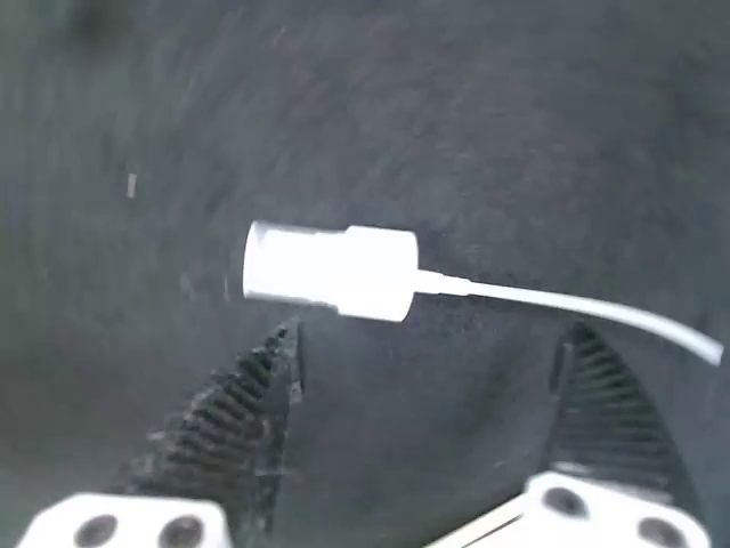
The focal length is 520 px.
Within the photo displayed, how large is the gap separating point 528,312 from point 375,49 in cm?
8.8

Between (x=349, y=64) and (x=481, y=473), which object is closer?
(x=349, y=64)

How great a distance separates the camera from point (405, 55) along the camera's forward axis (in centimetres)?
12.3

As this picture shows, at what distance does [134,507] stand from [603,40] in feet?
0.456

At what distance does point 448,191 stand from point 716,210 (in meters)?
0.080

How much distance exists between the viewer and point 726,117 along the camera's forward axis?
139mm

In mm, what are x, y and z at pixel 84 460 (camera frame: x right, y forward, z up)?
(-85, 163, -60)

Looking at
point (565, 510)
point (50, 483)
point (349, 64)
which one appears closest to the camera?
point (565, 510)

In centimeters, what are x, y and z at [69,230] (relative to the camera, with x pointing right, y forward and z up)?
(-7.3, 13.2, 0.9)

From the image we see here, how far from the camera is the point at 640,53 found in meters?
0.129

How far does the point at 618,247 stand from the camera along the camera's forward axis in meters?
0.152

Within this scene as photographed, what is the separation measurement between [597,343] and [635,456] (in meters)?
0.031

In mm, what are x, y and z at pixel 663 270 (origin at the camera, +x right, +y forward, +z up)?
(92, 156, -1)

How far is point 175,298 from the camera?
143mm

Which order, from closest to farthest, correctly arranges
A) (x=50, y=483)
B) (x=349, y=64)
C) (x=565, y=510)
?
1. (x=565, y=510)
2. (x=349, y=64)
3. (x=50, y=483)

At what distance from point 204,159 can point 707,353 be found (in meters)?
0.169

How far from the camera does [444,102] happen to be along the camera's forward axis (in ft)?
0.423

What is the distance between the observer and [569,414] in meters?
0.094

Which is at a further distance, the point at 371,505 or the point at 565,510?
the point at 371,505

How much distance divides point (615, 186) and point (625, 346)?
55 millimetres

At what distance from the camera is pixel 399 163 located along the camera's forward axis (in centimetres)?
13.4

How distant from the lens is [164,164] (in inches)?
5.03

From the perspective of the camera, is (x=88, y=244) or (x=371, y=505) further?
(x=371, y=505)
